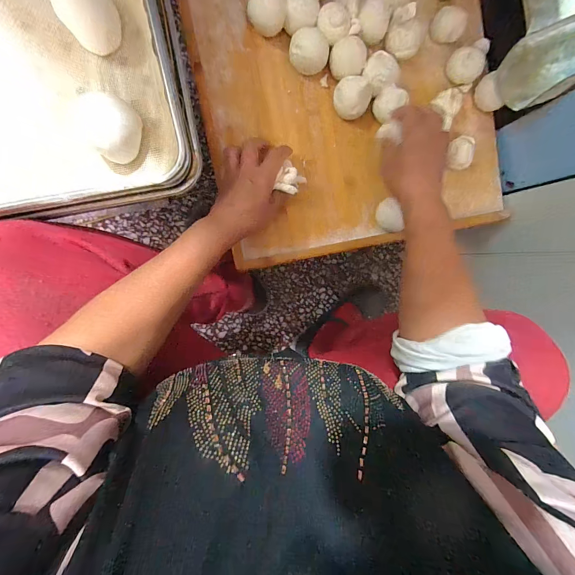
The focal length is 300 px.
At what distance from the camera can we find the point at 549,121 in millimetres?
407

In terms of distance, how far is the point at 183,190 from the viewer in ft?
1.109

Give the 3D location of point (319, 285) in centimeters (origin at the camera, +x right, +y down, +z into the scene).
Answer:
(7.5, -0.6, 69.6)

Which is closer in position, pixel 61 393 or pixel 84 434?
pixel 84 434

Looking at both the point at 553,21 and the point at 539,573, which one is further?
the point at 553,21

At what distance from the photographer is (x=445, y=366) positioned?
28.2cm

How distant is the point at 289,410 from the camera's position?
227mm

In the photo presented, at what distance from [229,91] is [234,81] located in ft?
0.053

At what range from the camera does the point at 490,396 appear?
252 millimetres

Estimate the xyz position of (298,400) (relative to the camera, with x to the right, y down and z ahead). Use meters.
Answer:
(0.009, 0.089, 0.234)

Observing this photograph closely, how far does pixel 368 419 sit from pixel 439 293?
0.510 ft

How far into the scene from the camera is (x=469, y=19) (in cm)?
43.2

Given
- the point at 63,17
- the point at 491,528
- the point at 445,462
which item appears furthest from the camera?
the point at 63,17

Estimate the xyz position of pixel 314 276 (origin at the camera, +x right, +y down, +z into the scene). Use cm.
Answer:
(6.3, -2.6, 69.1)

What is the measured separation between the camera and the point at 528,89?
40.3cm

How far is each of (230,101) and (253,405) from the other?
15.60 inches

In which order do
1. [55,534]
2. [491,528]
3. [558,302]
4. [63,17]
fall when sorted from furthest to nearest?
1. [558,302]
2. [63,17]
3. [491,528]
4. [55,534]

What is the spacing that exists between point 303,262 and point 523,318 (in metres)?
0.415

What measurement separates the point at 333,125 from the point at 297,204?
0.123 meters

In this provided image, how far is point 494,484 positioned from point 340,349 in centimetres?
39.2

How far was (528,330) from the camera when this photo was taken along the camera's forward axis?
37.9 cm

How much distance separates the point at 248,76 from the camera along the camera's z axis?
1.357 feet

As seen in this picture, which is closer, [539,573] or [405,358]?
[539,573]
